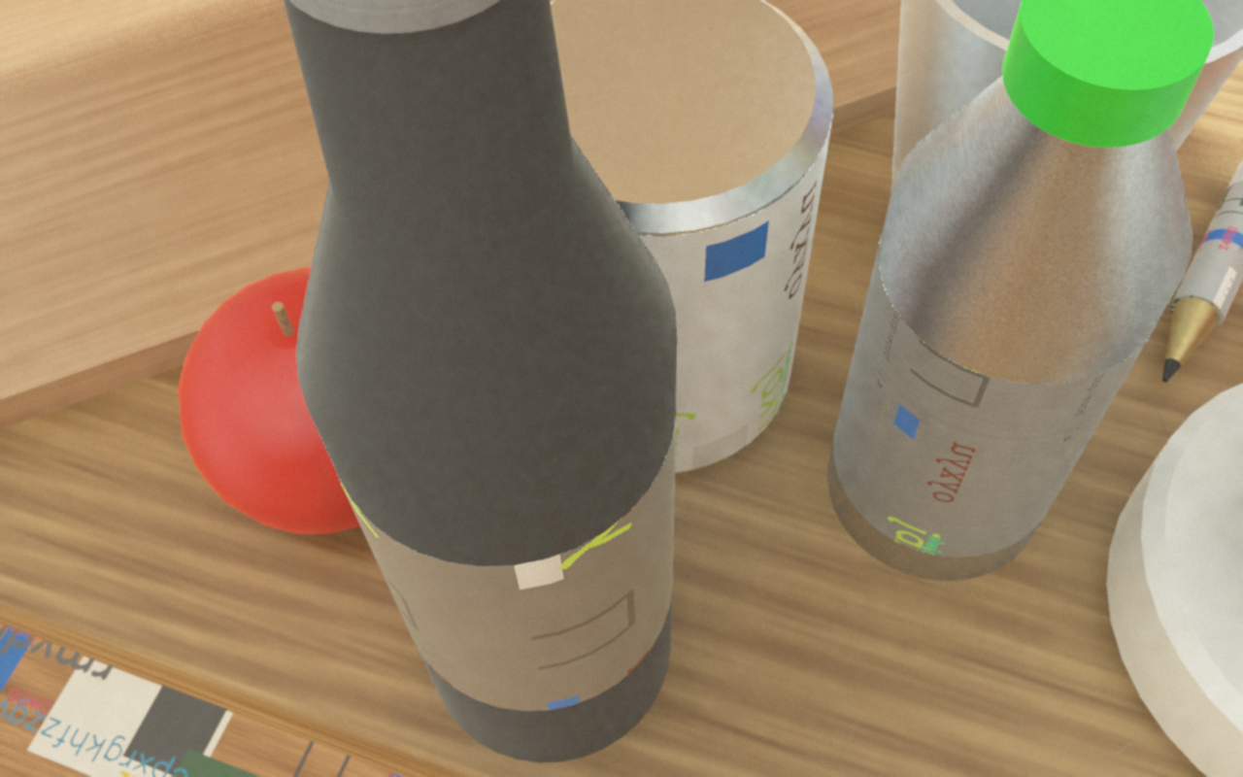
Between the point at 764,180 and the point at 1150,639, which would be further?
the point at 1150,639

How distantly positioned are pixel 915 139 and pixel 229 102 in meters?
0.213

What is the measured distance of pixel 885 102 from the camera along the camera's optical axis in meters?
0.403

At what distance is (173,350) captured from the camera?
36.0 cm

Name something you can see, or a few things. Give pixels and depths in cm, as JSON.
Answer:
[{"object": "bottle", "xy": [1017, 285], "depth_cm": 22.8}]

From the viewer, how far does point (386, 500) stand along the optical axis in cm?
19.6

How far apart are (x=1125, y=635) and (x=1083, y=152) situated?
0.143 metres

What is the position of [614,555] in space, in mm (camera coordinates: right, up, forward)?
(-1, -28, 220)

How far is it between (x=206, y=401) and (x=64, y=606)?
0.077 metres

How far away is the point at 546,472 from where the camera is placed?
18.6 cm

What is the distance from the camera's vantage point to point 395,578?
0.758 ft

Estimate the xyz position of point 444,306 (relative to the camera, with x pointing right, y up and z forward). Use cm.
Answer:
(-2.3, 1.1, 16.6)

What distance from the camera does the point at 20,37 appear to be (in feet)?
1.378

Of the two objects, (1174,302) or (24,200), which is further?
(24,200)

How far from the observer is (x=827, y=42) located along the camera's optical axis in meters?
0.409

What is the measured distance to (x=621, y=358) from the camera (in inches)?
7.28

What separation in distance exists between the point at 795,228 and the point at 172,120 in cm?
22.1

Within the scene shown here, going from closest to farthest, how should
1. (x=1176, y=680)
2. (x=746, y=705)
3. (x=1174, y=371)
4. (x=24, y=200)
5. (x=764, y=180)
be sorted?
(x=764, y=180) → (x=1176, y=680) → (x=746, y=705) → (x=1174, y=371) → (x=24, y=200)
